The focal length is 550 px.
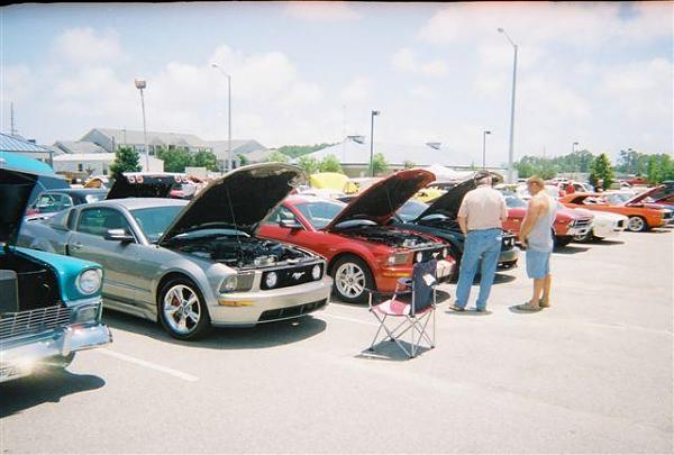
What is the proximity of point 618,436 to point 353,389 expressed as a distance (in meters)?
1.95

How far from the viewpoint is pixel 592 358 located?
5.43 meters

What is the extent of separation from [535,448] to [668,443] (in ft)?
3.06

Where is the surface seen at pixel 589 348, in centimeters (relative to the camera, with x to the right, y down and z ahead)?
(262, 126, 576)

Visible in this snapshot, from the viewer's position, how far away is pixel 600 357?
5465 mm

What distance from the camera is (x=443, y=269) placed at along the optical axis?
7727mm

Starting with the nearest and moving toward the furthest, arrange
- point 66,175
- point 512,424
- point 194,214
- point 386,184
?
point 512,424
point 194,214
point 386,184
point 66,175

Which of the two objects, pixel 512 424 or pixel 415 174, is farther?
pixel 415 174

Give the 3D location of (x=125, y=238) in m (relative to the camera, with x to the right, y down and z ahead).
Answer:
(-2.35, 0.12, 6.16)

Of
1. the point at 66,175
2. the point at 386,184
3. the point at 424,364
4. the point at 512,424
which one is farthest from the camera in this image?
the point at 66,175

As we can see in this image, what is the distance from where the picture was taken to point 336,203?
9.62 m

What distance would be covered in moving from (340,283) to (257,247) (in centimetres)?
165

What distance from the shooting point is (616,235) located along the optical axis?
50.2ft

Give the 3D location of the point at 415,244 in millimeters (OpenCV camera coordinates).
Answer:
(1104, 238, 7836)

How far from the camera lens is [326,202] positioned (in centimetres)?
941

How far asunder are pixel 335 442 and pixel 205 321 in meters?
2.43

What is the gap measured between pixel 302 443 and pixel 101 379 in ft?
6.89

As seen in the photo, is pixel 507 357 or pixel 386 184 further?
pixel 386 184

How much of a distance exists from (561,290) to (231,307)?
18.8 ft

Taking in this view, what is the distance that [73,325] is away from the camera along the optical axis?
428 centimetres

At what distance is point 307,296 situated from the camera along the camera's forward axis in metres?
5.89

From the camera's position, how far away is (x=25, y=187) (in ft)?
15.3
